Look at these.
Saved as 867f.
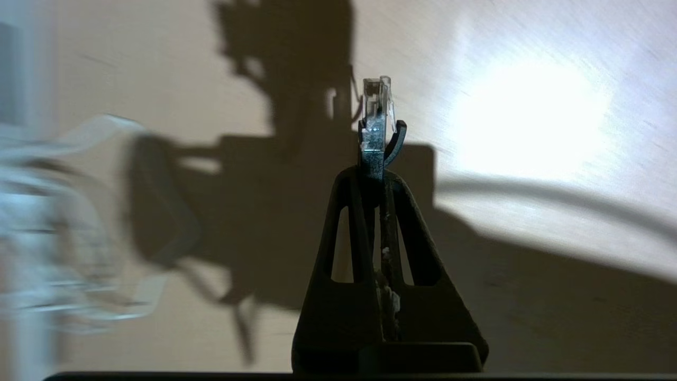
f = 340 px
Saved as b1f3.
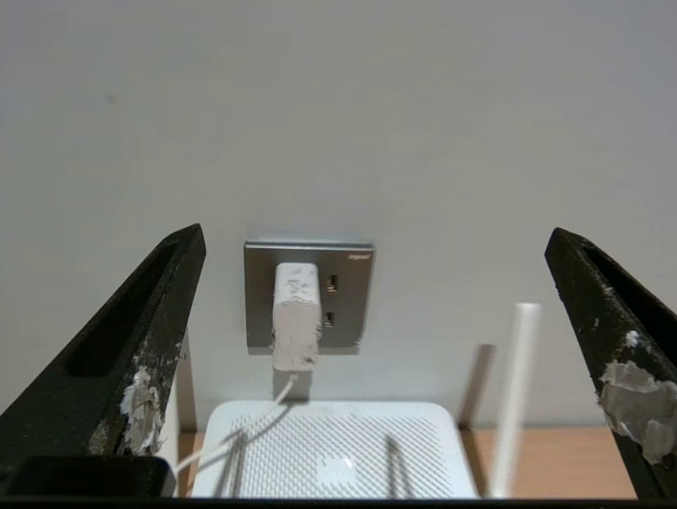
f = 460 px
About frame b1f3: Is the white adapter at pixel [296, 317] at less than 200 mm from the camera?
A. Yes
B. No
B.
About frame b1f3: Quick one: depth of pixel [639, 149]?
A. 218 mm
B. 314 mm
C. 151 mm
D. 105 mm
B.
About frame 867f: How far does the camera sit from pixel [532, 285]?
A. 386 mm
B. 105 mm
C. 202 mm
C.
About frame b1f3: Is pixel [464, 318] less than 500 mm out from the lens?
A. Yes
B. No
A.
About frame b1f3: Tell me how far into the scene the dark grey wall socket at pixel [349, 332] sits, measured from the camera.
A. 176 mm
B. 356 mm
B.
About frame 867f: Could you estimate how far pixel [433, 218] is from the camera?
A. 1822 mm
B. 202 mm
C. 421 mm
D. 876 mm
B.
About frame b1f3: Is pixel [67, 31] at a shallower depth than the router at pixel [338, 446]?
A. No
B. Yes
B.
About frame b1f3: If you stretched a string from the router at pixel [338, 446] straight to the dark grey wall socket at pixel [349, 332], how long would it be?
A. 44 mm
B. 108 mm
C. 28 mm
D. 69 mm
B.
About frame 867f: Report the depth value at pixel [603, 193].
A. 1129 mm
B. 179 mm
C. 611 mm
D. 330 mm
B.
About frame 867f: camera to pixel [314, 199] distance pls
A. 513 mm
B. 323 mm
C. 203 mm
C.
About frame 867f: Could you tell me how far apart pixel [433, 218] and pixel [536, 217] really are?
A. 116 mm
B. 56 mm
B.
